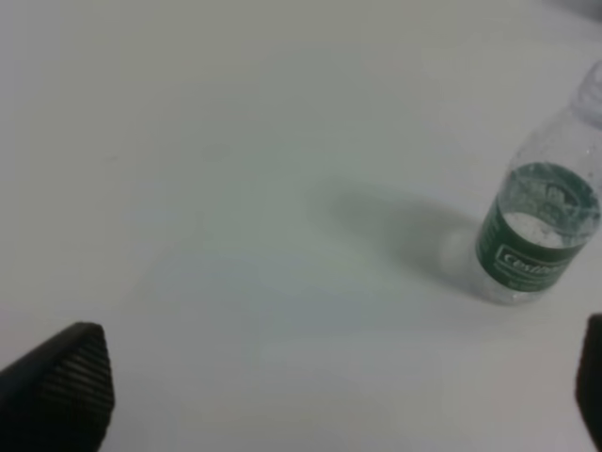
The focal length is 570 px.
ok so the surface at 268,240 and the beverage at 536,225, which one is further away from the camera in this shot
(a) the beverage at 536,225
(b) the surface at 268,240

b

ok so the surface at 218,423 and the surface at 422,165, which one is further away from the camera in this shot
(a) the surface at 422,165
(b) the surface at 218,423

a

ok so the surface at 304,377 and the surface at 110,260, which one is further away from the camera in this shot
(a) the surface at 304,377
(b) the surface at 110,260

b

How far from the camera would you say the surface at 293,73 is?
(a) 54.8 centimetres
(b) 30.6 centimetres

a

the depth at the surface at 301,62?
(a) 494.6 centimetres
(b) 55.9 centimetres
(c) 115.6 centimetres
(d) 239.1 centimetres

b

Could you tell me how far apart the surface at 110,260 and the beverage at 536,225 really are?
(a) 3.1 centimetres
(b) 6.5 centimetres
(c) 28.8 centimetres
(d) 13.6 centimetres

c

